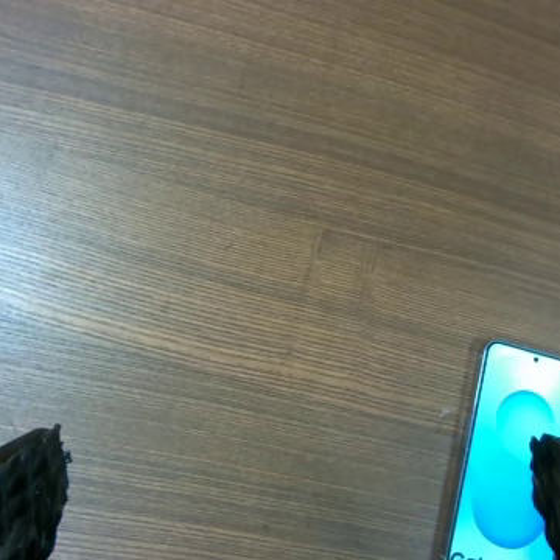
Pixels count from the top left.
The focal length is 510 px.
Along the approach direction, how far must the gripper still advance to reach the phone at (529, 389)? Tell me briefly. -> The phone at (529, 389) is 18.7 cm ahead.
Give the lateral move that would center the gripper on the phone at (529, 389). Tell me briefly. -> About 14.0 cm right, I think.
